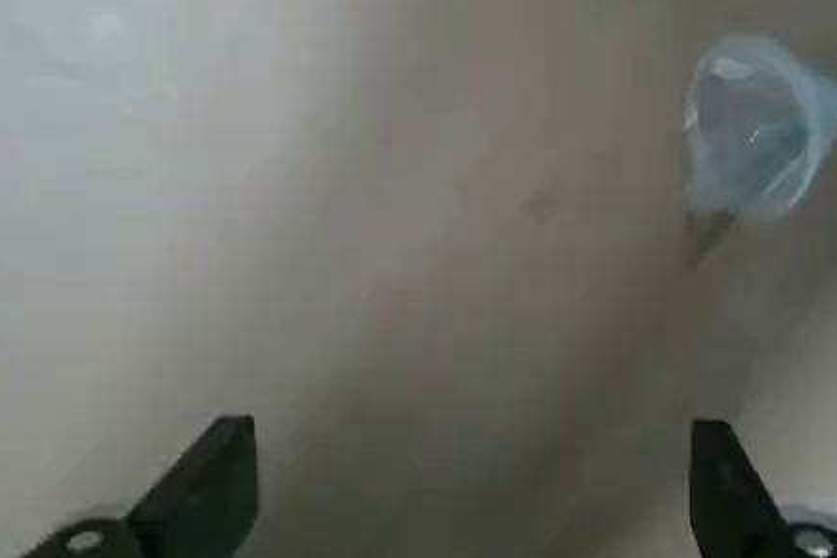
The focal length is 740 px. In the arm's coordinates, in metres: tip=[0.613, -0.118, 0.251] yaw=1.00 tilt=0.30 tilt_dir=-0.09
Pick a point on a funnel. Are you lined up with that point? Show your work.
Funnel: at (763, 123)
Spot straight below the gripper: (441, 107)
Offset right in the image ~ 0.177 m
Offset up in the image ~ -0.017 m
Image right, in the arm's axes = (cos(yaw), sin(yaw)) = (cos(1.00), sin(1.00)) = (0.540, 0.841)
Image up, in the arm's axes = (-sin(yaw), cos(yaw)) = (-0.841, 0.540)
Move = offset right * image right + offset up * image up = 0.177 * (0.540, 0.841) + (-0.017) * (-0.841, 0.540) = (0.110, 0.140) m
Goal = tip + move = (0.613, -0.118) + (0.110, 0.140) = (0.723, 0.022) m
Length of the move = sqrt(0.110**2 + 0.140**2) = 0.178 m
Lined up (within 0.02 m)? 0.178 >= 0.02, so no
